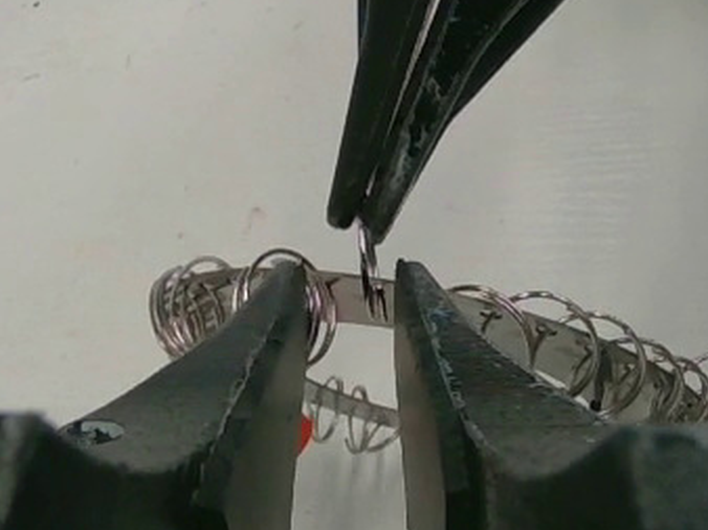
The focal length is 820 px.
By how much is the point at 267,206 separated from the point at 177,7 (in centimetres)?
17.9

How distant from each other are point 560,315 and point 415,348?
231 mm

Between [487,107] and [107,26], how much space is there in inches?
10.20

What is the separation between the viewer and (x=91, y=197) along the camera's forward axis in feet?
1.412

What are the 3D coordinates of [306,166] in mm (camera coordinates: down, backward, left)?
(-49, -401, 23)

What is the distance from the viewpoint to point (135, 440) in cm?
7.2

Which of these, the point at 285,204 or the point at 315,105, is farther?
the point at 315,105

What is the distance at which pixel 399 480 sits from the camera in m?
0.311

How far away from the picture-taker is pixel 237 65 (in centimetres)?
45.2

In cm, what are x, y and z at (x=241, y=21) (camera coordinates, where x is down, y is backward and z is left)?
(-14.3, -47.2, 6.6)

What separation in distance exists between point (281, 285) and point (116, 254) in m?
0.295

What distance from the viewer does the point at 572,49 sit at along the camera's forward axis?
39.5 centimetres

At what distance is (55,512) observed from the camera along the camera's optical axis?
0.038 meters

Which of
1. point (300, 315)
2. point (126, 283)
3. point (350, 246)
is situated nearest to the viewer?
point (300, 315)

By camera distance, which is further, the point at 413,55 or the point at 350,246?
the point at 350,246

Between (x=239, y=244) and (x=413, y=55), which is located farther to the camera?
(x=239, y=244)

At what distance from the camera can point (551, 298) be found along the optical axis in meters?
0.330

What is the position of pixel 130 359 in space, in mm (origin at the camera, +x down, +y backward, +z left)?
(41, -371, 99)

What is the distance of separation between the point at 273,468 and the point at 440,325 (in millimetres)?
29

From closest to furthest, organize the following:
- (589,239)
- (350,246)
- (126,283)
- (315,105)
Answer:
(589,239)
(350,246)
(126,283)
(315,105)

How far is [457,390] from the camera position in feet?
0.294

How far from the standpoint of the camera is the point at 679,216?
1.098ft

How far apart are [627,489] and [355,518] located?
0.285 metres
